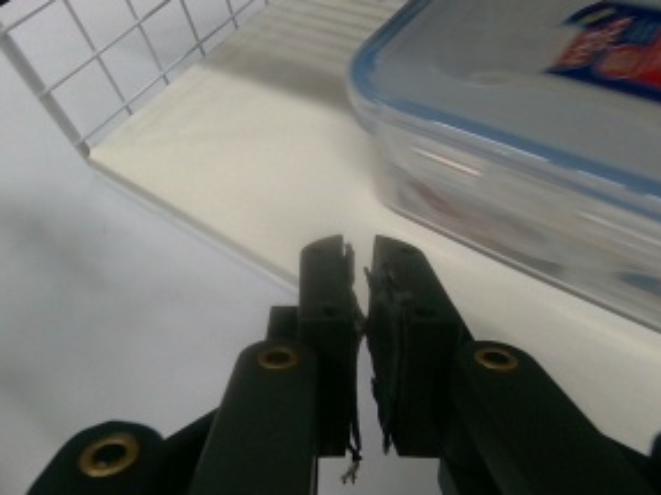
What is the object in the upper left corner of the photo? A wire grid panel
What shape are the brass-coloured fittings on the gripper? Round, ring-shaped
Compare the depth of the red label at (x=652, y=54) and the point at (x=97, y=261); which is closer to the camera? the red label at (x=652, y=54)
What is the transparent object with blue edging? A lidded plastic container
